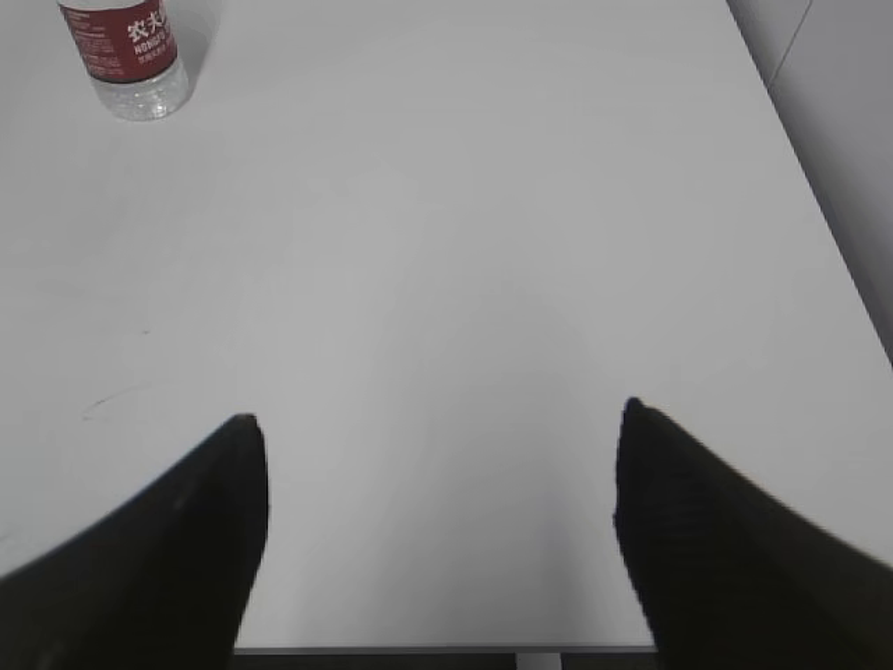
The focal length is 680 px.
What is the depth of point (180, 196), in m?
0.462
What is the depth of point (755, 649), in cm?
7.7
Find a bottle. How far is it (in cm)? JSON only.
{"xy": [126, 42], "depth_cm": 45.3}
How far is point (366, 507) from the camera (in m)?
0.342
